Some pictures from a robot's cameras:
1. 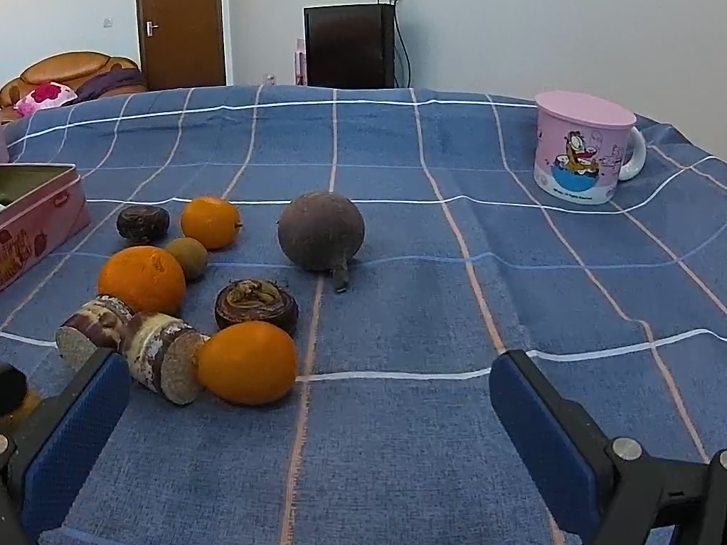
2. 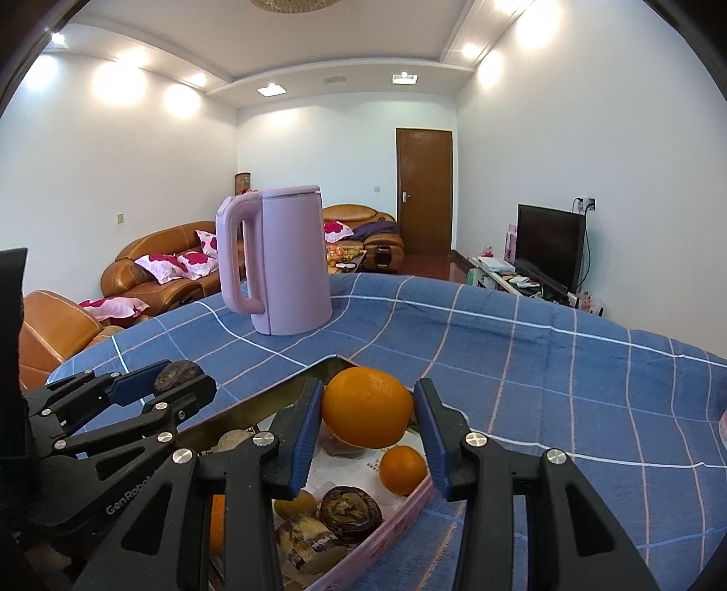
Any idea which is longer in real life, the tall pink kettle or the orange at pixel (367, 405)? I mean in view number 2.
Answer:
the tall pink kettle
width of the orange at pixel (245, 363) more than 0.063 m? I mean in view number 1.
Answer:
no
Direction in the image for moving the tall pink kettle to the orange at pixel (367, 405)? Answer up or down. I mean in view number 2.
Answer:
down
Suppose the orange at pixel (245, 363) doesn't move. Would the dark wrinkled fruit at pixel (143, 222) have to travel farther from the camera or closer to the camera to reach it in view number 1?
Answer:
closer
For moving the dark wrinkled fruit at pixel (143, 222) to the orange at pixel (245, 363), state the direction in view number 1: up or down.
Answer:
down
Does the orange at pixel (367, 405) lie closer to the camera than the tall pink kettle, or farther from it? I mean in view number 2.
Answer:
closer
